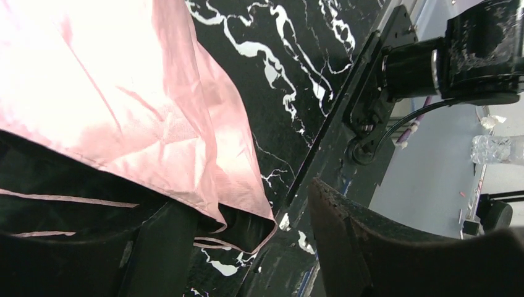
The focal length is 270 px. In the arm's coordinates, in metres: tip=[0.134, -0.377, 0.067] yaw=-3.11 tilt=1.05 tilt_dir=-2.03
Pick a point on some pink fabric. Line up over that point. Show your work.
Pink fabric: pixel (118, 94)
Going straight down, the gripper lands at: (247, 182)
Gap right in the picture ≈ -0.072 m
Gap up in the picture ≈ 0.036 m
Picture right, in the arm's axes = (cos(yaw), sin(yaw)) = (cos(-3.11), sin(-3.11)) = (-1.000, -0.032)
Picture up, in the arm's axes = (-sin(yaw), cos(yaw)) = (0.032, -1.000)
Move = gap right × picture right + gap up × picture up = -0.072 × (-1.000, -0.032) + 0.036 × (0.032, -1.000) = (0.073, -0.034) m
New position = tip + move = (0.134, -0.377) + (0.073, -0.034) = (0.207, -0.411) m
Length of the move = √(0.073² + (-0.034)²) = 0.081 m
Lined up before the move (within 0.02 m)? 0.081 ≥ 0.02, so no
